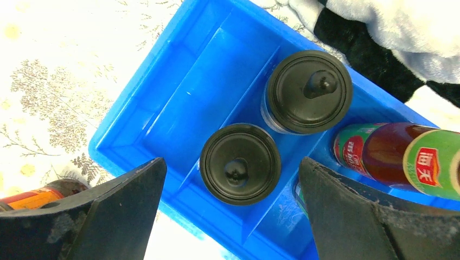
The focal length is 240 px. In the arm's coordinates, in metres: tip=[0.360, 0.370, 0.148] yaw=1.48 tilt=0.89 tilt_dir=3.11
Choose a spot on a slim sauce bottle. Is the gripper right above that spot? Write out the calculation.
Slim sauce bottle: at (403, 154)
Where the gripper would land: (230, 161)
Error right in the image ~ 0.111 m
Error up in the image ~ 0.003 m
Image right, in the arm's axes = (cos(yaw), sin(yaw)) = (cos(1.48), sin(1.48)) = (0.091, 0.996)
Image up, in the arm's axes = (-sin(yaw), cos(yaw)) = (-0.996, 0.091)
Move = error right * image right + error up * image up = 0.111 * (0.091, 0.996) + 0.003 * (-0.996, 0.091) = (0.007, 0.111) m
Goal = tip + move = (0.360, 0.370) + (0.007, 0.111) = (0.367, 0.481) m
Distance to move = sqrt(0.007**2 + 0.111**2) = 0.111 m
Lined up (within 0.02 m)? 0.111 >= 0.02, so no
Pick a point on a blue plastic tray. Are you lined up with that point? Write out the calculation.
Blue plastic tray: at (192, 92)
Where the gripper would land: (230, 161)
Error right in the image ~ -0.060 m
Error up in the image ~ 0.071 m
Image right, in the arm's axes = (cos(yaw), sin(yaw)) = (cos(1.48), sin(1.48)) = (0.091, 0.996)
Image up, in the arm's axes = (-sin(yaw), cos(yaw)) = (-0.996, 0.091)
Move = error right * image right + error up * image up = -0.060 * (0.091, 0.996) + 0.071 * (-0.996, 0.091) = (-0.076, -0.053) m
Goal = tip + move = (0.360, 0.370) + (-0.076, -0.053) = (0.284, 0.317) m
Distance to move = sqrt((-0.076)**2 + (-0.053)**2) = 0.093 m
Lined up (within 0.02 m)? 0.093 >= 0.02, so no
